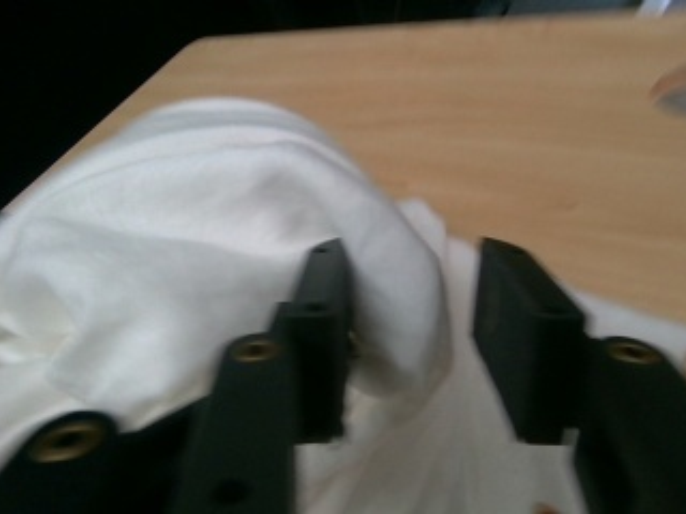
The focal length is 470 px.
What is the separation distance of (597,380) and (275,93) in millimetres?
413

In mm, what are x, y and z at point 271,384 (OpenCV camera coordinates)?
(-10, 17, 63)

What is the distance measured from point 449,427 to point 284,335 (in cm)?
13.1

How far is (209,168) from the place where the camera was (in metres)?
0.135

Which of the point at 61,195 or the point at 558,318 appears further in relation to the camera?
the point at 61,195

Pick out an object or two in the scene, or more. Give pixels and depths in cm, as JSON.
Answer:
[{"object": "table", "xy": [577, 161], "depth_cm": 24.9}, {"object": "cloth", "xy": [194, 234], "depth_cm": 13.7}]

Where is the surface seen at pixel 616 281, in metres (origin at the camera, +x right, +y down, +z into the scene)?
(0.120, 0.011, 0.198)

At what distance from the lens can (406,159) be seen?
30.1 centimetres

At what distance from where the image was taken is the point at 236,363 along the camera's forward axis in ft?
0.222

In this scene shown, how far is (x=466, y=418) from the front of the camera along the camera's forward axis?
0.181m

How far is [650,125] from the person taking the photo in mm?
247

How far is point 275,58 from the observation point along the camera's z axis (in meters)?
0.480

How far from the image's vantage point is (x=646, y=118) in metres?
0.252

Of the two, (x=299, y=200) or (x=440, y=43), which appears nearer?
(x=299, y=200)

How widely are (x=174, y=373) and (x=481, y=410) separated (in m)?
0.119

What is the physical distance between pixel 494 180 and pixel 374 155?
0.089 metres

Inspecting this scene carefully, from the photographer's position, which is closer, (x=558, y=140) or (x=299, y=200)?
(x=299, y=200)

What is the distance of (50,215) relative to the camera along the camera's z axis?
15.2cm
